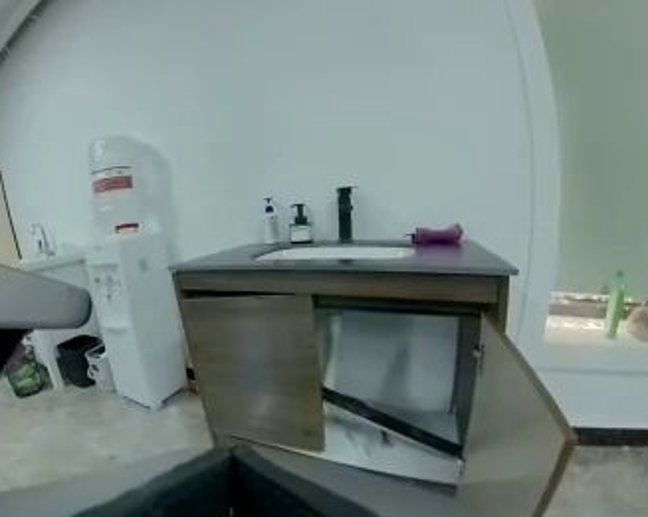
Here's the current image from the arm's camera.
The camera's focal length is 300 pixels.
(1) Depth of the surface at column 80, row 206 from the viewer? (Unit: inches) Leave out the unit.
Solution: 56.2
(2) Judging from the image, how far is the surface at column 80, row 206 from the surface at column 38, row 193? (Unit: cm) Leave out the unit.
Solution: 64.5
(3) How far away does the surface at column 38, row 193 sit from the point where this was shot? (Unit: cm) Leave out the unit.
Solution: 156.1
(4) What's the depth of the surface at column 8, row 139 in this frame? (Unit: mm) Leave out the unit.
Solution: 1602
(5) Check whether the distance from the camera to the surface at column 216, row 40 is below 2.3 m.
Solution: Yep
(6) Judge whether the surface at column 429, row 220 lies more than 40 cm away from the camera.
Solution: Yep
